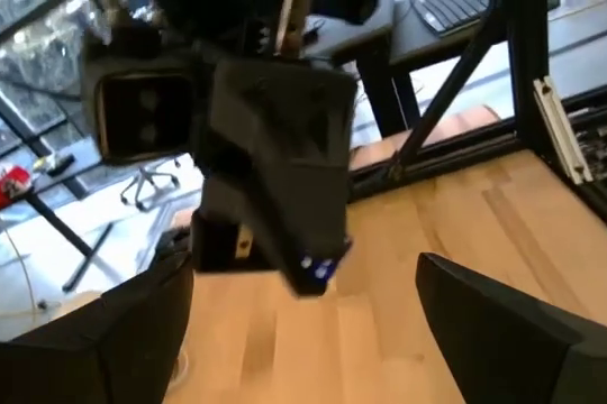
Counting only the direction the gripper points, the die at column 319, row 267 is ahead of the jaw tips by one inch.
